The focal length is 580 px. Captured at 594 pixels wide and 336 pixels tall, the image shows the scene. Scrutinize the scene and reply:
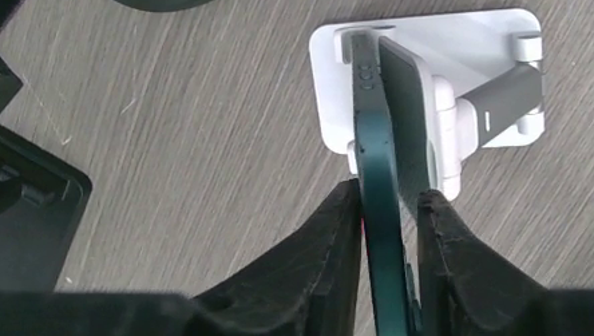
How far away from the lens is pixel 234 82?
311 millimetres

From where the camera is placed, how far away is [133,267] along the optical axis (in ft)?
1.24

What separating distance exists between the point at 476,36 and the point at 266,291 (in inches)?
8.19

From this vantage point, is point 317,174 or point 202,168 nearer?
point 317,174

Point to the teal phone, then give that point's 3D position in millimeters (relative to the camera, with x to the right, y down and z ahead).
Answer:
(380, 141), at (18, -6, 119)

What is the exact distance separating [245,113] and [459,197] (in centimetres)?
12.2

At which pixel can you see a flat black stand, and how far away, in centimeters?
(3,234), 38.8 centimeters

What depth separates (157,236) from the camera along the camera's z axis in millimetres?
365

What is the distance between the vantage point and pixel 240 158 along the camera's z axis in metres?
0.33

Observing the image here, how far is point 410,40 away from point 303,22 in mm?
56

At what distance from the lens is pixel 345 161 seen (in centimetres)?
30.8

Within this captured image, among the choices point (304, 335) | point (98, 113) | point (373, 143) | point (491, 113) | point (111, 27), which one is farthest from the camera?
point (98, 113)

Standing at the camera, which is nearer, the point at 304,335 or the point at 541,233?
the point at 304,335

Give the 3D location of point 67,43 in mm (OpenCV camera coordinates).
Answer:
(-122, -68, 334)

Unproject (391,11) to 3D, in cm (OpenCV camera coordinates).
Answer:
(4.5, -7.5, 27.1)

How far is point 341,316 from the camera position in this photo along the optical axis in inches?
3.61

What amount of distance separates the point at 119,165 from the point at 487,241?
0.21 metres

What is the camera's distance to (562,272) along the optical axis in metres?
0.29

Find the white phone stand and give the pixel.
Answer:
[484, 40]

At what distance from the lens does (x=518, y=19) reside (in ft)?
0.81
